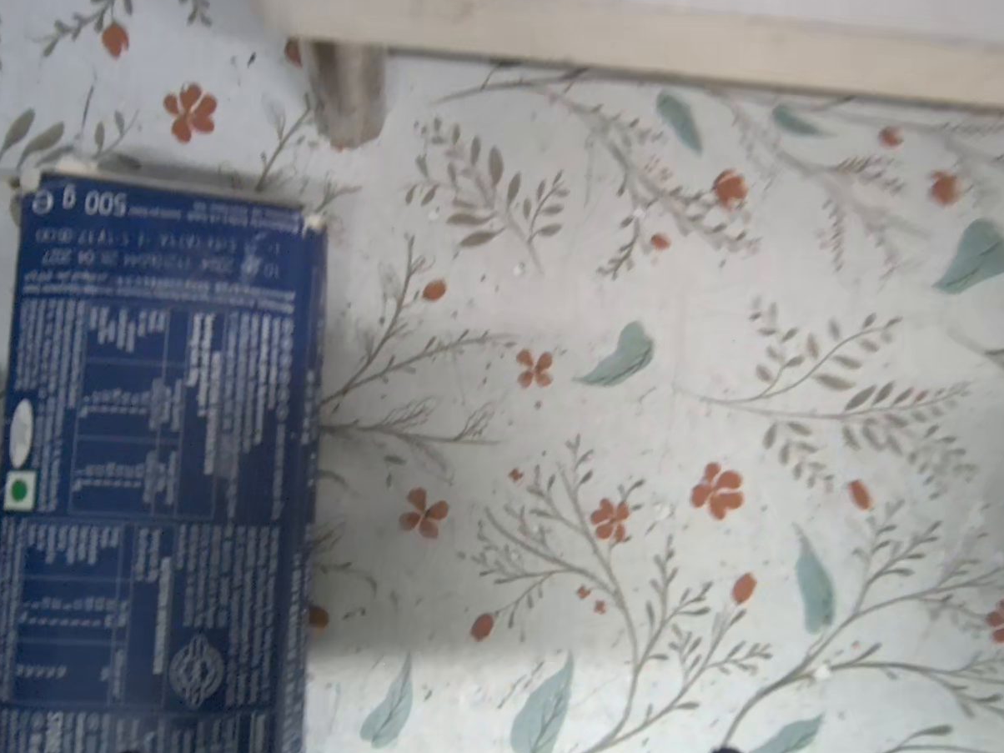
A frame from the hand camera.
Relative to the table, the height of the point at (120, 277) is 1.3 inches.
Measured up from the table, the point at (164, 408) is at 1.3 inches.
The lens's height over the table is 6.6 inches.
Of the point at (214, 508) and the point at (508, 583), the point at (214, 508) is higher.
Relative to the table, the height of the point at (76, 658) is 1.4 inches.
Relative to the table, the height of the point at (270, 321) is 1.3 inches.
